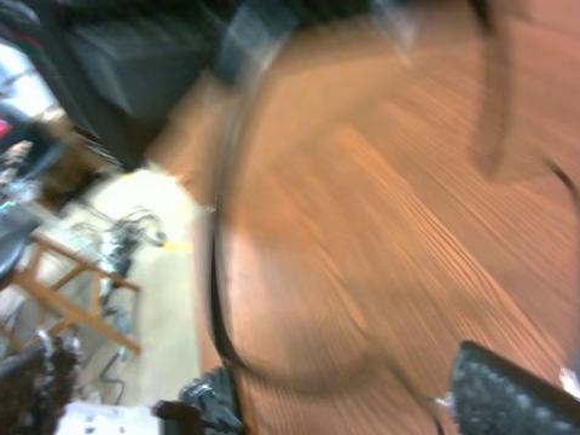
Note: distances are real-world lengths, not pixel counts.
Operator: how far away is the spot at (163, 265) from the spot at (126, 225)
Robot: ~79.2 cm
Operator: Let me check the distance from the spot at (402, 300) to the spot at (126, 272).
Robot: ~233.3 cm
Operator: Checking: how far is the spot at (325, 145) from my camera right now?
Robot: ~81.9 cm
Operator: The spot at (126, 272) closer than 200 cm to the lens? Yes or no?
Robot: no
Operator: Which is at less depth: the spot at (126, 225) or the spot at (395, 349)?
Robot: the spot at (395, 349)
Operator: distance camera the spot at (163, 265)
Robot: ~233.6 cm
